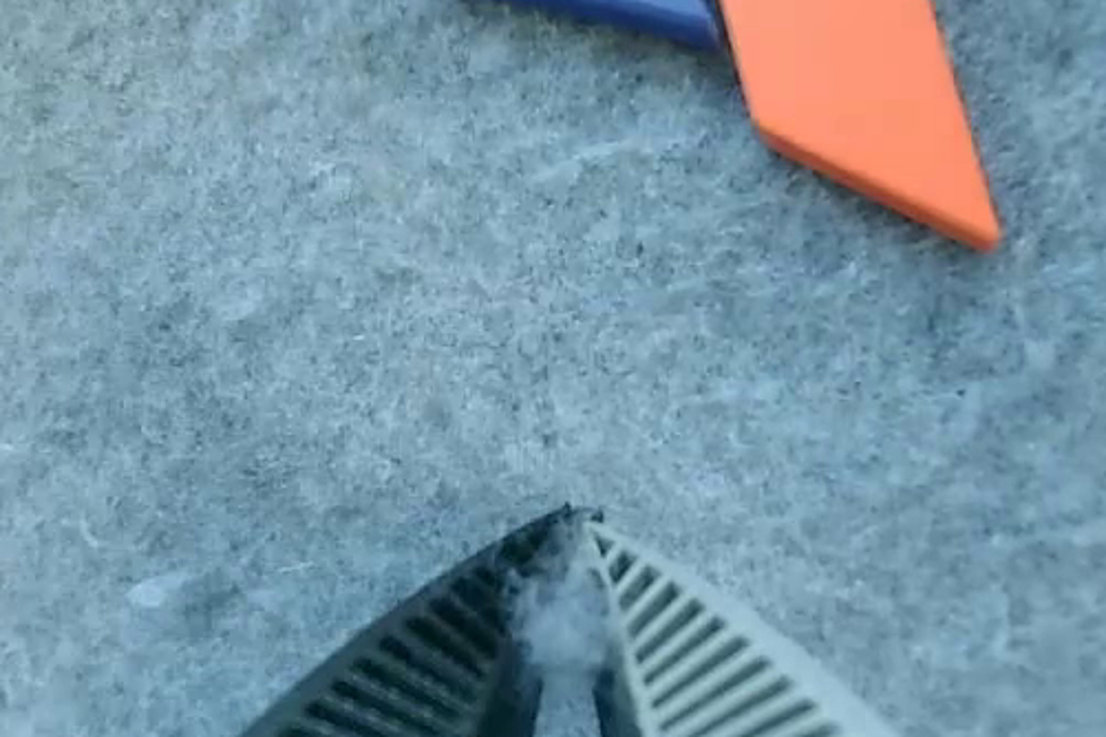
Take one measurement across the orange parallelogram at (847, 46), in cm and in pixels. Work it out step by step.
Real size: about 2.5 cm
Edges: (741, 79), (934, 21)
Apparent size = sqrt((934 - 741)^2 + (79 - 21)^2) = 202 px
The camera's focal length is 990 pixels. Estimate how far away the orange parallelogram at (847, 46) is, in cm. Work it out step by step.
Depth = focal length * real size / apparent size = 990 * 2.5 / 202 = 12.3 cm
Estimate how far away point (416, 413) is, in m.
0.15
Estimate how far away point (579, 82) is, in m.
0.15
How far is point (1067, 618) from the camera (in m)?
0.12
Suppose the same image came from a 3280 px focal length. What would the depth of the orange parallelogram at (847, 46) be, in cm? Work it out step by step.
Depth = focal length * real size / apparent size = 3280 * 2.5 / 202 = 40.6 cm
